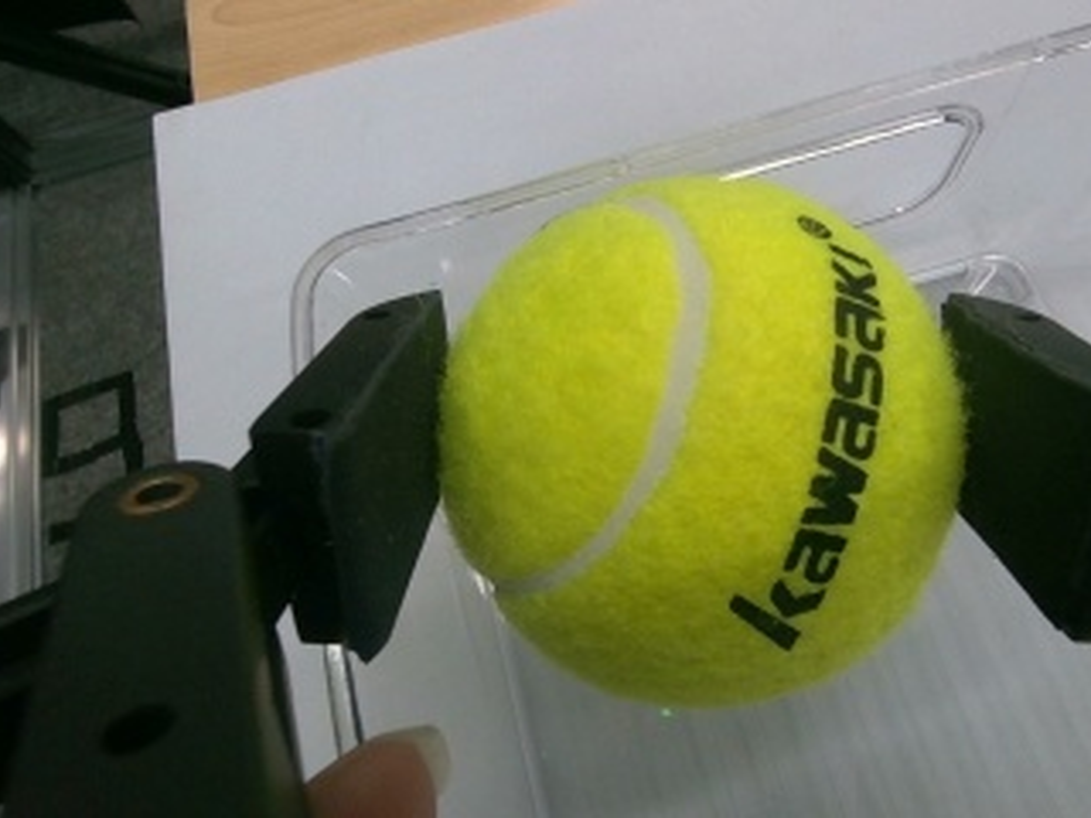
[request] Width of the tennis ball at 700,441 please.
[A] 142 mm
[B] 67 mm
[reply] B
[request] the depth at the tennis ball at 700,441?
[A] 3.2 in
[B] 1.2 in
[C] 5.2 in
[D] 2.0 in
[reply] A
